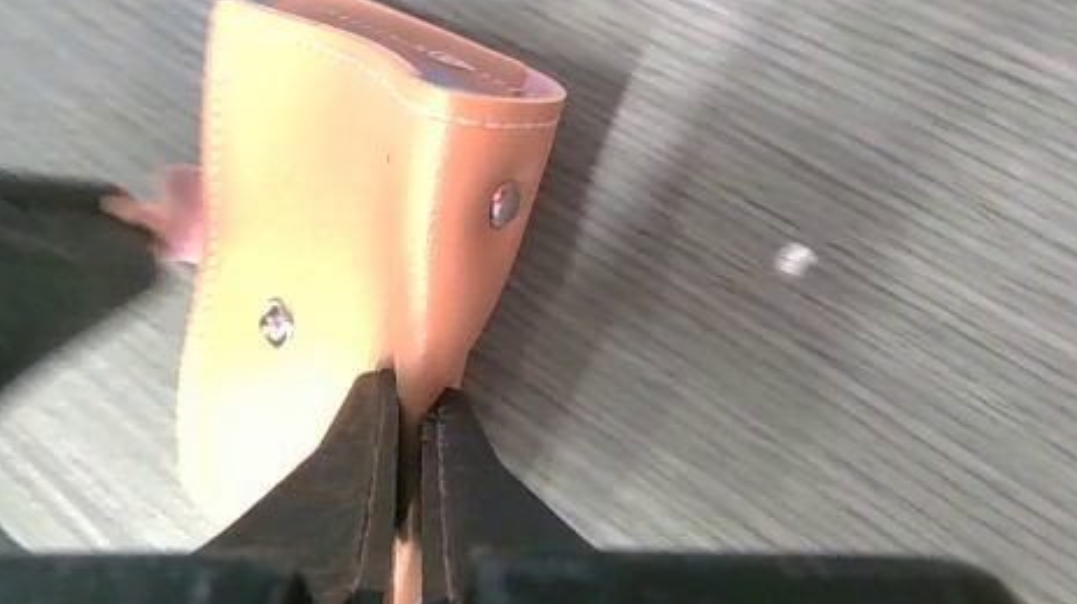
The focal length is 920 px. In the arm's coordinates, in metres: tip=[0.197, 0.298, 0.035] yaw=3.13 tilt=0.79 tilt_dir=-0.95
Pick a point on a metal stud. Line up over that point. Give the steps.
Metal stud: pixel (278, 322)
Going straight down, the gripper lands at: (478, 363)
Error right in the image ≈ -0.025 m
Error up in the image ≈ 0.011 m
Image right, in the arm's axes = (cos(yaw), sin(yaw)) = (cos(3.13), sin(3.13)) = (-1.000, 0.012)
Image up, in the arm's axes = (-sin(yaw), cos(yaw)) = (-0.012, -1.000)
Move = error right · image right + error up · image up = -0.025 · (-1.000, 0.012) + 0.011 · (-0.012, -1.000) = (0.025, -0.011) m
Goal = tip + move = (0.197, 0.298) + (0.025, -0.011) = (0.222, 0.287) m
Length of the move = √(0.025² + (-0.011)²) = 0.027 m
Lined up already (within 0.02 m)? 0.027 ≥ 0.02, so no
